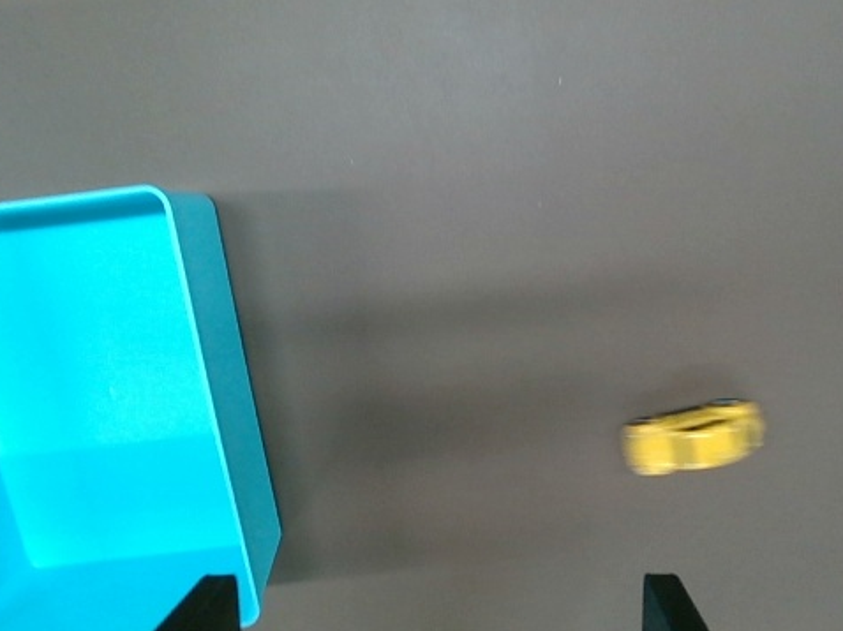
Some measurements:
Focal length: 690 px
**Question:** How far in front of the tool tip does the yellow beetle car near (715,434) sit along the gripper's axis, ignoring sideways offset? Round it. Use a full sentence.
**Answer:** In the gripper's forward direction, the gap from the tips to the yellow beetle car near (715,434) measures 38 cm.

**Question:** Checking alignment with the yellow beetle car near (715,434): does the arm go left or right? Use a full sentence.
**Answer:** In the photo, the yellow beetle car near (715,434) is found to the right of the gripper.

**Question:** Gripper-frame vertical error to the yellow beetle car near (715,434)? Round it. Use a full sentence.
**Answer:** In the tool frame, the vertical correction needed to align with the yellow beetle car near (715,434) is 6 cm down.

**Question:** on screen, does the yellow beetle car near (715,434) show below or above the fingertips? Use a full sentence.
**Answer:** In the photo, the yellow beetle car near (715,434) is above the fingertips.

